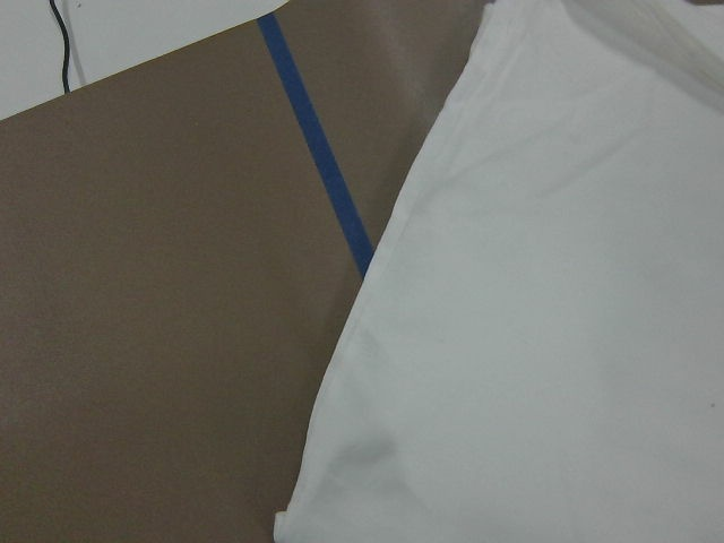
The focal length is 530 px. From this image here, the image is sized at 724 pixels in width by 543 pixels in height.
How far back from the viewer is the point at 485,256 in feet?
0.81

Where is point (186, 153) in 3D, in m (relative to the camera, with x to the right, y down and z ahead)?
(-0.092, -0.064, 0.276)

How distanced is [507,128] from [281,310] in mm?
144

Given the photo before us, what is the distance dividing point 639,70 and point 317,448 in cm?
24.2

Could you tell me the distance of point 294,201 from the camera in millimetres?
264

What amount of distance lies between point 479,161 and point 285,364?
136 millimetres

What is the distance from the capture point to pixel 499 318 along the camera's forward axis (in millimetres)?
241

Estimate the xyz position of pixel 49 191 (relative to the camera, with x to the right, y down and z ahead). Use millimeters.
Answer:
(-166, -44, 278)

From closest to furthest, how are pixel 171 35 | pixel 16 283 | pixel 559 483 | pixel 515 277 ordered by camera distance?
pixel 559 483
pixel 515 277
pixel 16 283
pixel 171 35

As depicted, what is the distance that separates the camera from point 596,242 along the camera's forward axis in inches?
9.64

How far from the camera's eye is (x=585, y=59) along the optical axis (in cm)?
26.8

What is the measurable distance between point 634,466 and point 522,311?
0.08 metres

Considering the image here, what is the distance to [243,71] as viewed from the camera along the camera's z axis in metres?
0.28

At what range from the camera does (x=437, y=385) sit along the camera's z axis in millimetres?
236

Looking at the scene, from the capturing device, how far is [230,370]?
9.76 inches

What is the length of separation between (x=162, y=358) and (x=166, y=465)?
1.94 inches

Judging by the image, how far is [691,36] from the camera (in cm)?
26.5

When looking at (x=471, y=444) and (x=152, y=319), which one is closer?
(x=471, y=444)

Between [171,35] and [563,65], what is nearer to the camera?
[563,65]

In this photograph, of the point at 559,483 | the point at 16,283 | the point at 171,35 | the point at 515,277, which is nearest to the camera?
the point at 559,483

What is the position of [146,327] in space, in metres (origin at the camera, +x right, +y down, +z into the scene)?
(-0.105, 0.026, 0.257)

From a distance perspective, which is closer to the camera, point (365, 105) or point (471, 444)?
point (471, 444)

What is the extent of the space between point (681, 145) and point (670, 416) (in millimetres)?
128
